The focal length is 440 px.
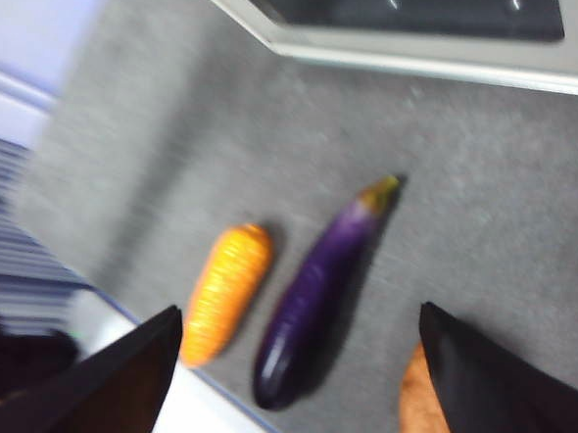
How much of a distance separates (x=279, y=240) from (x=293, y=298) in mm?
83

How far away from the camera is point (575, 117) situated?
29.0 centimetres

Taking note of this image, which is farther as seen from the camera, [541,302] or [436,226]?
[436,226]

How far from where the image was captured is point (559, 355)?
0.866ft

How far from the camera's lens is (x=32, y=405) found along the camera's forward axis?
76 mm

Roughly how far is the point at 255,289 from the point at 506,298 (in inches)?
8.25

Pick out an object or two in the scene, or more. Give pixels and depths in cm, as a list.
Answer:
- eggplant [317,283]: 32.5 cm
- corn cob [225,287]: 37.8 cm

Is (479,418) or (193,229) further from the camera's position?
(193,229)

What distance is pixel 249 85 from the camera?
1.552 feet

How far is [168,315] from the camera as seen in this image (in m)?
0.11

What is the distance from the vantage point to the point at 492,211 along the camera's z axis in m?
0.30

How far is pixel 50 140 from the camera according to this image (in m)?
0.70

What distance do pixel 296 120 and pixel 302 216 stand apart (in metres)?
0.10

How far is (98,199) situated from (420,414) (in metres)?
0.48

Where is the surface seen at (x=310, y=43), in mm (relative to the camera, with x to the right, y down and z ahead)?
(18, -151, 383)

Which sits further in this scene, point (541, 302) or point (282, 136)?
point (282, 136)

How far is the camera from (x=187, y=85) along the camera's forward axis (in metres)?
0.54

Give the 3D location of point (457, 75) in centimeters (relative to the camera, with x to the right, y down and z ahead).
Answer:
(12.5, -10.5, 32.6)
